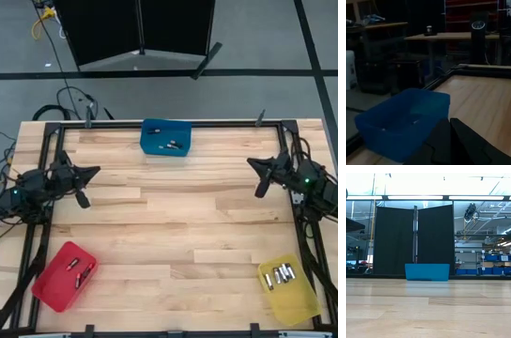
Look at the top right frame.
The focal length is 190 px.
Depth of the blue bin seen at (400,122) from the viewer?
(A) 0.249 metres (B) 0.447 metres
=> (B)
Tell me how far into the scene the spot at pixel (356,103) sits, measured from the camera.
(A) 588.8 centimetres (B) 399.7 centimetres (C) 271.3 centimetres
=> (C)
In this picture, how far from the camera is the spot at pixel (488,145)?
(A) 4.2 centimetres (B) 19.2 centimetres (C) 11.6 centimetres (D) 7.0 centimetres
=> (D)
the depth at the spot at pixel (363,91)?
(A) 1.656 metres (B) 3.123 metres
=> (B)
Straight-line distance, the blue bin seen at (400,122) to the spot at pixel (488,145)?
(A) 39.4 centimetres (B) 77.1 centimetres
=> (A)
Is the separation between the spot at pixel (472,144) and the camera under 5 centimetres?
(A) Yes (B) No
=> (B)
